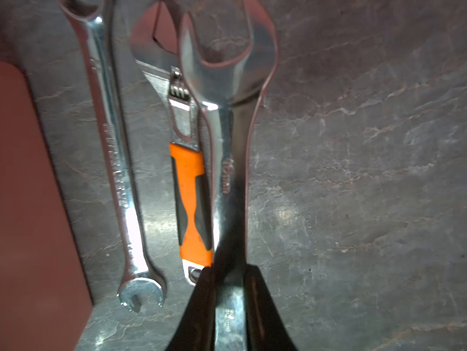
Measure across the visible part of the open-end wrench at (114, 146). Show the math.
Physical span: about 22.5 cm
Endpoints: (86, 5), (145, 294)
Span in pixels = sqrt((145 - 86)^2 + (294 - 5)^2) = 295 px
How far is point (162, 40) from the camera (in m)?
0.136
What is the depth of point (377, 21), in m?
0.145
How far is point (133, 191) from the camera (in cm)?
17.5
